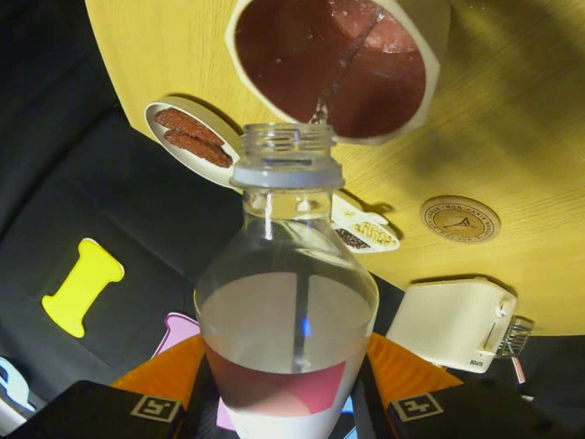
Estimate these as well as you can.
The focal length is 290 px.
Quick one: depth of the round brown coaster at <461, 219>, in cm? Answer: Approximately 30.6 cm.
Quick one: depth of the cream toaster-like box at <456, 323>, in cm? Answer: Approximately 33.1 cm.
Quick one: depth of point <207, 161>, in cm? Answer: Approximately 48.2 cm.
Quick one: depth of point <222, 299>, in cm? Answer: Approximately 8.5 cm.
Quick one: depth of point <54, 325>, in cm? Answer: Approximately 54.9 cm.
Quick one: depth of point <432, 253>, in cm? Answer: Approximately 44.8 cm.
